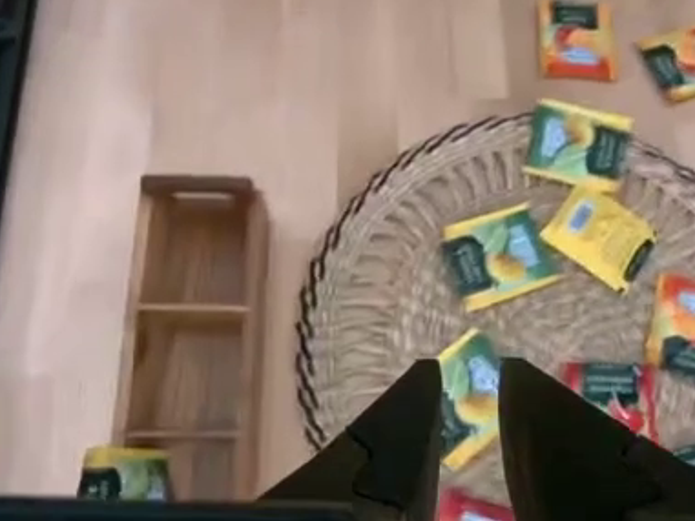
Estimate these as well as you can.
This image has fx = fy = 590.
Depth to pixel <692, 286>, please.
about 0.421 m

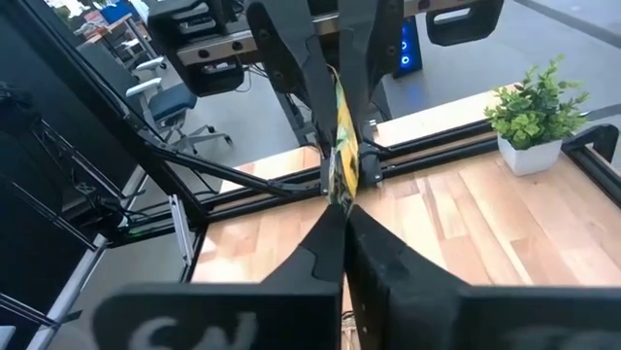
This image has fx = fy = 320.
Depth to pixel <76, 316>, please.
about 1.946 m

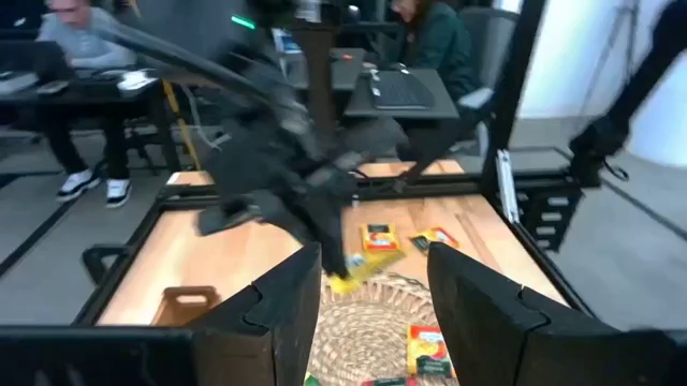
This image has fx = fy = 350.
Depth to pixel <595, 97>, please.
about 3.166 m

